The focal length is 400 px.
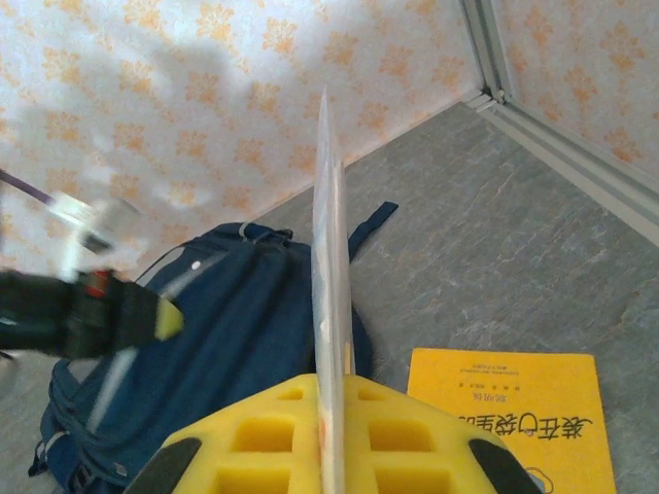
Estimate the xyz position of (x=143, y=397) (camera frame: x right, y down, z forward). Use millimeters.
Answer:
(-178, 144, 374)

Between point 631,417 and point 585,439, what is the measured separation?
40mm

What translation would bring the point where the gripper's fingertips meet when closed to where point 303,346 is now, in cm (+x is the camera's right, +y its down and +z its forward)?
(-2.9, 6.1, 28.3)

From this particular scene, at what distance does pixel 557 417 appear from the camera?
28.9 cm

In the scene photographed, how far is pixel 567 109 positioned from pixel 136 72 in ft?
2.019

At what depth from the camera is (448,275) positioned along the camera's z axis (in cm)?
43.8

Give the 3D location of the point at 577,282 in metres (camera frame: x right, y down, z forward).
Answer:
(0.222, 0.035, 0.363)

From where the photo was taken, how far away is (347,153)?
721 mm

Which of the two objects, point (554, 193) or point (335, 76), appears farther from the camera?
point (335, 76)

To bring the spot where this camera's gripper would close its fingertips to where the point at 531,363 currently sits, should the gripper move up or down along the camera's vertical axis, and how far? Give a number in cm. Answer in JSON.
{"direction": "down", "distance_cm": 6.2}

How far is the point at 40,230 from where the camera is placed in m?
0.700

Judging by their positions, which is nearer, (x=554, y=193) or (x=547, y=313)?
(x=547, y=313)

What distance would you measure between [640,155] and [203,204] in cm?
64.9

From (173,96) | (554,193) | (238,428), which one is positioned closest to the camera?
(238,428)

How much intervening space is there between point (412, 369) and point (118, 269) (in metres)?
0.645

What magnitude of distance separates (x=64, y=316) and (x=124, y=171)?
44.6cm

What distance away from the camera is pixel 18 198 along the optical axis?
66.1 centimetres

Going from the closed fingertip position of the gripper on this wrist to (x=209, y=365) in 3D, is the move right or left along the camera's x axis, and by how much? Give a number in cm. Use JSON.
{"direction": "left", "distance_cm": 11.8}

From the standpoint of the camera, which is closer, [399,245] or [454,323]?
[454,323]

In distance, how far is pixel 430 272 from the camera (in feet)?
1.486

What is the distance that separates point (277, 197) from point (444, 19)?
403 mm

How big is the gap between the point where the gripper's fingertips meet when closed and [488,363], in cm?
28.3

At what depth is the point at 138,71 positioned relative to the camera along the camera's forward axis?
0.587 meters

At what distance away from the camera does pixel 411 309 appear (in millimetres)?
432

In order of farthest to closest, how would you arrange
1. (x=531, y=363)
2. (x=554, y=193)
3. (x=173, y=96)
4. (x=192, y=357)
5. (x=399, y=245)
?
(x=173, y=96)
(x=399, y=245)
(x=554, y=193)
(x=192, y=357)
(x=531, y=363)

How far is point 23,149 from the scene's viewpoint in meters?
0.619

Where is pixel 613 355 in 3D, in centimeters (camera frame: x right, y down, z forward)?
(21.8, 8.7, 31.1)
